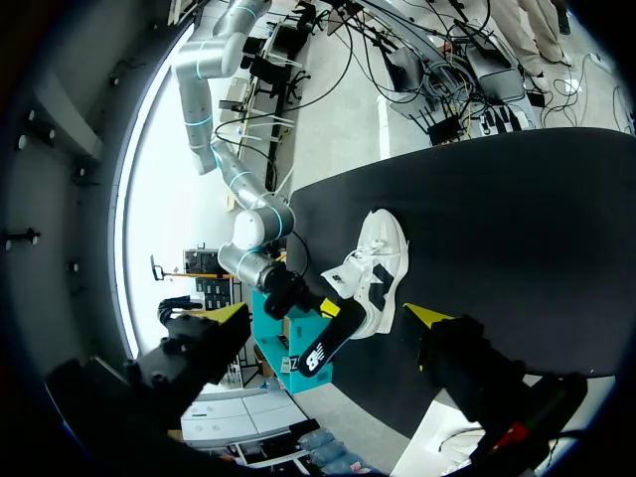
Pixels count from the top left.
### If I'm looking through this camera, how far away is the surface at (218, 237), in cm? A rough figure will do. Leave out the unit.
295

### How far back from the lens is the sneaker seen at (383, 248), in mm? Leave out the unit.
392

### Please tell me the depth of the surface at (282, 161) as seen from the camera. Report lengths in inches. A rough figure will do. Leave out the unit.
125

